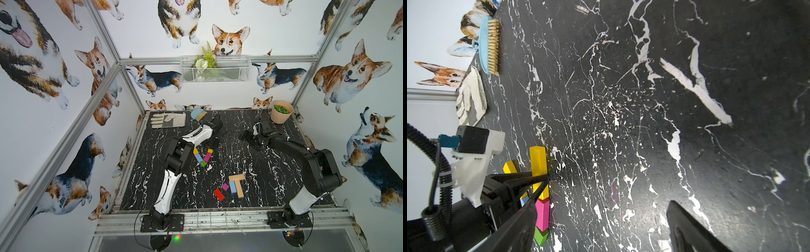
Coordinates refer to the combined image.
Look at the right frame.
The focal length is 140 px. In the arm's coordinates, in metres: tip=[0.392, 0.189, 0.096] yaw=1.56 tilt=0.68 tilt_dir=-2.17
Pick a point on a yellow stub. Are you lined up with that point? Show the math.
Yellow stub: at (543, 194)
Spot straight below the gripper: (643, 168)
Error right in the picture ≈ -0.184 m
Error up in the picture ≈ -0.085 m
Picture right, in the arm's axes = (cos(yaw), sin(yaw)) = (cos(1.56), sin(1.56)) = (0.011, 1.000)
Picture up, in the arm's axes = (-sin(yaw), cos(yaw)) = (-1.000, 0.011)
Move = error right × picture right + error up × picture up = -0.184 × (0.011, 1.000) + (-0.085) × (-1.000, 0.011) = (0.083, -0.185) m
Target = tip + move = (0.392, 0.189) + (0.083, -0.185) = (0.475, 0.004) m
Distance to move = √(0.083² + (-0.185)²) = 0.203 m
Lined up (within 0.02 m)? 0.203 ≥ 0.02, so no
